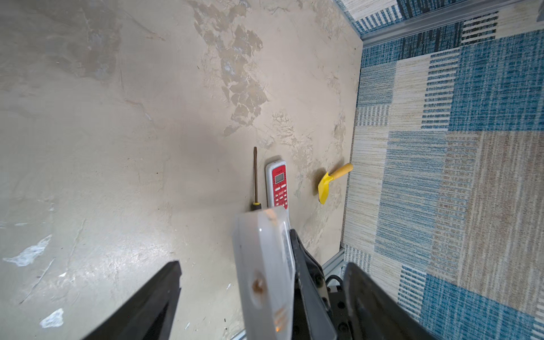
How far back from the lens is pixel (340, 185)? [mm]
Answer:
656mm
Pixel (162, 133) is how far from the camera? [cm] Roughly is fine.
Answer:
24cm
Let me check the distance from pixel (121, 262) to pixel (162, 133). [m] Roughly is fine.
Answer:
0.15m
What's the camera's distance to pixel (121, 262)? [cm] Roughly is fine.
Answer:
23cm
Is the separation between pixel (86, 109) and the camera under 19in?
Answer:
yes
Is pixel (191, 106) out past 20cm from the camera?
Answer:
yes
